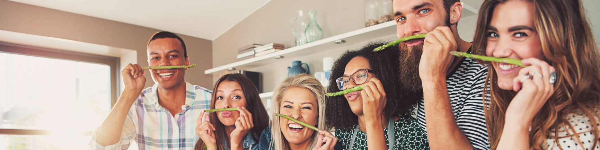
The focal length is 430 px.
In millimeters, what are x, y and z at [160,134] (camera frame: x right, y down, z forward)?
(-801, 342, 2471)

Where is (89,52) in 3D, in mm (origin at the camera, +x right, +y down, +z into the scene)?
(-2222, -237, 4540)

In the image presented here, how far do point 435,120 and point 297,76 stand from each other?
0.99 meters

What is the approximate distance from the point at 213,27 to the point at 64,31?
4.93ft

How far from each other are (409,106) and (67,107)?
3892 mm

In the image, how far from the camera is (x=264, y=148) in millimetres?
2135

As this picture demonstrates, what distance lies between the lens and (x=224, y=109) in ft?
7.04

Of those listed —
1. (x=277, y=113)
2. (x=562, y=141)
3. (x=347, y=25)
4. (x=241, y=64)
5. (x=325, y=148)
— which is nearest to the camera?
(x=562, y=141)

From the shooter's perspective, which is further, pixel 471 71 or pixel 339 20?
pixel 339 20

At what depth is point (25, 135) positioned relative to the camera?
407cm

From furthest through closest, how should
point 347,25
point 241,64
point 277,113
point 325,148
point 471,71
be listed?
point 241,64 → point 347,25 → point 277,113 → point 325,148 → point 471,71

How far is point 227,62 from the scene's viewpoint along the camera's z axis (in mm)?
4954

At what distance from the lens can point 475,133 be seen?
1.30 metres

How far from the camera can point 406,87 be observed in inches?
65.9

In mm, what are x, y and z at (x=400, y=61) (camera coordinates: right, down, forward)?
(397, -54, 1692)

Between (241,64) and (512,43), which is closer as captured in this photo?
(512,43)

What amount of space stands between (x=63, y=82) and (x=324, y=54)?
8.94 ft

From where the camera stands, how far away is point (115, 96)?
4698 millimetres

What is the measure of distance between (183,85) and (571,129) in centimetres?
202

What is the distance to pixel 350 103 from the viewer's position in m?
1.75

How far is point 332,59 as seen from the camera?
3.57m

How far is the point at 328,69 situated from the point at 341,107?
5.15 ft

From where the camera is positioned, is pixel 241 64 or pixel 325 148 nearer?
pixel 325 148
